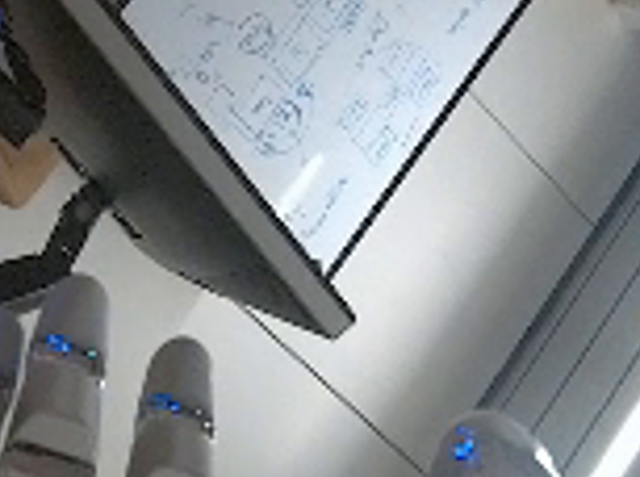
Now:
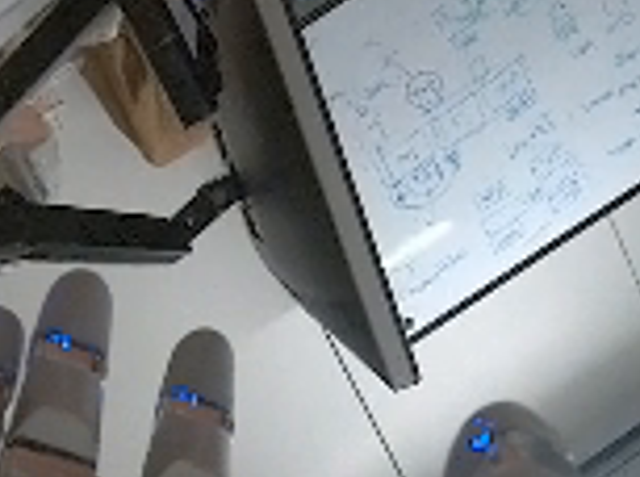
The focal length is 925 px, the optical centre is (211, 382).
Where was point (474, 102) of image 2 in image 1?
[307, 28]
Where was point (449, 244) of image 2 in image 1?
[330, 174]
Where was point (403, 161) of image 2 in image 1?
[258, 110]
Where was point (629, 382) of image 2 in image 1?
[541, 240]
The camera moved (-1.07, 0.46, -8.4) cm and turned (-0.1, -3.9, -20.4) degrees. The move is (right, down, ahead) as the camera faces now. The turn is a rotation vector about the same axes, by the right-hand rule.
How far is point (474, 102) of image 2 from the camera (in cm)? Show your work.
Match in image 1: (307, 28)
Lens distortion: small, but non-square pixels can throw off triangulation
Depth ≈ 225.6 cm
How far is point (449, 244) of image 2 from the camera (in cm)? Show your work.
Match in image 1: (330, 174)
Lens distortion: small, but non-square pixels can throw off triangulation
Depth ≈ 232.3 cm
